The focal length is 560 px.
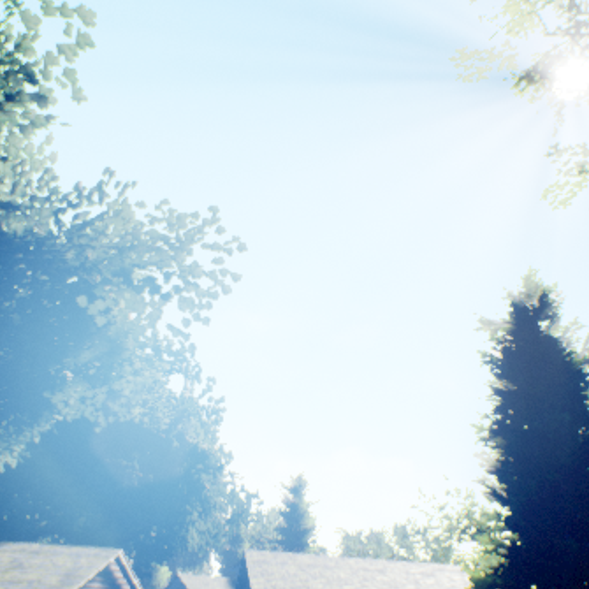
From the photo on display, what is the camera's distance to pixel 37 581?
19.0 metres

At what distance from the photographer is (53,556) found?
72.3ft

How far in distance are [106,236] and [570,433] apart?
21486mm

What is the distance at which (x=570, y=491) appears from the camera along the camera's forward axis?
80.3 ft

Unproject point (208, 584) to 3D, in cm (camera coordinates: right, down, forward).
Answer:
(-1117, 3735, 6752)

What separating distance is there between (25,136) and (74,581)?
15.9 metres

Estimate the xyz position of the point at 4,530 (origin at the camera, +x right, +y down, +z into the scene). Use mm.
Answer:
(-21162, 17187, 37262)

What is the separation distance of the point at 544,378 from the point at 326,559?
1480 centimetres

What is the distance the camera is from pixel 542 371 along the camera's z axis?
2835cm

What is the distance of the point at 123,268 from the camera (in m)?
16.7

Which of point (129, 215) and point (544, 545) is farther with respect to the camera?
point (544, 545)

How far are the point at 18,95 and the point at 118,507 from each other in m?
34.0

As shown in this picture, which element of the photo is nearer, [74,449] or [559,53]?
[559,53]

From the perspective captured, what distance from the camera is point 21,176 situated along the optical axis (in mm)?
16146

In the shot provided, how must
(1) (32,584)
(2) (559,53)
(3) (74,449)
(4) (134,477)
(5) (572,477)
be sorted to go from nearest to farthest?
(2) (559,53) → (1) (32,584) → (5) (572,477) → (3) (74,449) → (4) (134,477)

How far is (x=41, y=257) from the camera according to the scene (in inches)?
632

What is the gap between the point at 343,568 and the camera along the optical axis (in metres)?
28.9

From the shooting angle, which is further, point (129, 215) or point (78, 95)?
point (78, 95)

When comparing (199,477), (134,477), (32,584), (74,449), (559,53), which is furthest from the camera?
(134,477)

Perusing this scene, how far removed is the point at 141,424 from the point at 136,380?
22184 mm

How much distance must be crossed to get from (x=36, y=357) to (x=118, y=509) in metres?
27.9

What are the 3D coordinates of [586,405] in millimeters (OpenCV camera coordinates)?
(13297, 5327, 27128)

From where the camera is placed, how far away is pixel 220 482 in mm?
39693
